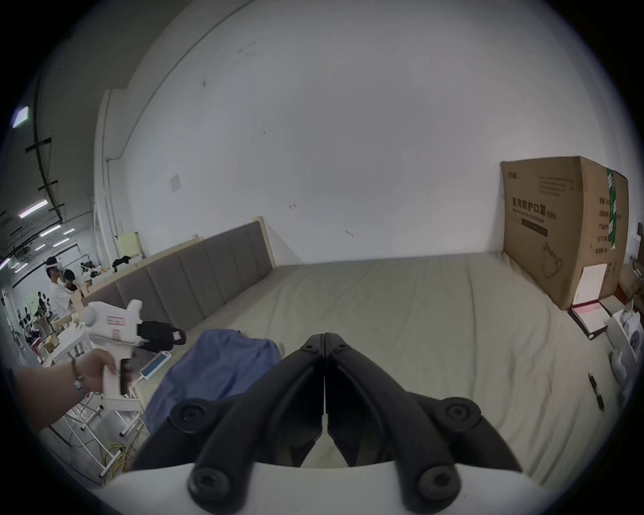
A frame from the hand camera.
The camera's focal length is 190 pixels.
Operator: How much distance separates the camera from the point at (190, 345)? Tell me briefly.
Robot: Roughly 59.7 cm from the viewpoint.
Operator: The point at (189, 178): how much farther than the point at (243, 263)? Tell me briefly.
Robot: Around 37.6 cm, I think.
Operator: Quick one: the point at (452, 366) nearer the lens than the point at (347, 198)?
Robot: yes
Operator: How far is the point at (411, 285) from where the picture was taken? Tell me briefly.
Robot: That's 71.3 cm.
Operator: distance camera the point at (424, 208)
Tell me briefly.
Robot: Its depth is about 89.3 cm.
Operator: How far from the point at (411, 285) is the point at (347, 198)? Tell me briefly.
Robot: Looks like 58.9 cm.
Operator: The point at (190, 345) and the point at (243, 263): distance? Tell me briefly.
Robot: They're about 58.2 cm apart.
Operator: What is the Euclidean distance between the point at (424, 208) and the point at (189, 178)? Tell me briefly.
Robot: 197.9 cm or so.
